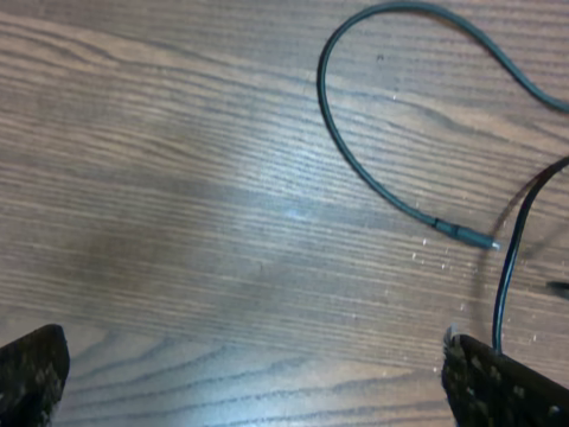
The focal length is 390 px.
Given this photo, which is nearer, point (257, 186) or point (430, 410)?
point (257, 186)

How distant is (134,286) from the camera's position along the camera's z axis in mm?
212

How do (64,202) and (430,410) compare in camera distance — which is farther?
(430,410)

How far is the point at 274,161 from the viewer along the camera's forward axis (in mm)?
221

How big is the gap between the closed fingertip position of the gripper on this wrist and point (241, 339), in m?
0.14

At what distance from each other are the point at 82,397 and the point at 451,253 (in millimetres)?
232

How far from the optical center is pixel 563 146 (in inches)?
9.77

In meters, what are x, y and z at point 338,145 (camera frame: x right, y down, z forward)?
(0.031, -0.039, 0.226)

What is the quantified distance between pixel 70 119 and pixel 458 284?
24.5 centimetres

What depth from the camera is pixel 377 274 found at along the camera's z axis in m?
0.23

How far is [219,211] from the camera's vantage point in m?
0.22

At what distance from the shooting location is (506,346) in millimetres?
249

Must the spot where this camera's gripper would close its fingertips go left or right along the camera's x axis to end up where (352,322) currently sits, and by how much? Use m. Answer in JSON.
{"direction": "right", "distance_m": 0.047}

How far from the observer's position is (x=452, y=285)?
241 millimetres

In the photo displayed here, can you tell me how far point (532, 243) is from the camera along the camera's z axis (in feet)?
0.81

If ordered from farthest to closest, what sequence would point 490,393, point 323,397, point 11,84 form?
1. point 323,397
2. point 11,84
3. point 490,393

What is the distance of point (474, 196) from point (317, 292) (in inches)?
4.44

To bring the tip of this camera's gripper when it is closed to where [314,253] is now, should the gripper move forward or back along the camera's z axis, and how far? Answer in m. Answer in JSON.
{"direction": "forward", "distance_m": 0.132}

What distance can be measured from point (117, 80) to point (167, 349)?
0.15 metres

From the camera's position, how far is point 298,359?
22.9cm

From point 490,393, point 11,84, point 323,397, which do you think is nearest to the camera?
point 490,393

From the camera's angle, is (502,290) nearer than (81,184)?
No

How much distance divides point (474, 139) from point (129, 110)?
203mm

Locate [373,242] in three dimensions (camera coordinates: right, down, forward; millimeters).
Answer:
(53, 17, 232)

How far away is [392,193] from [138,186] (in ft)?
0.48

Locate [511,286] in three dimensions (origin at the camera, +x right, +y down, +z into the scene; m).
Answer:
(0.142, 0.046, 0.249)

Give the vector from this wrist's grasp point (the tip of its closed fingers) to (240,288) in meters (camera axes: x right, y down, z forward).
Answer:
(-0.019, 0.010, 0.126)
